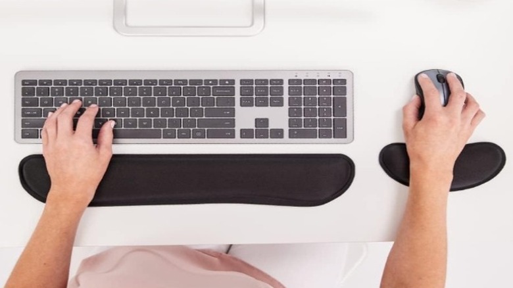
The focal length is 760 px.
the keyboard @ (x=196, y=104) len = 426 millimetres
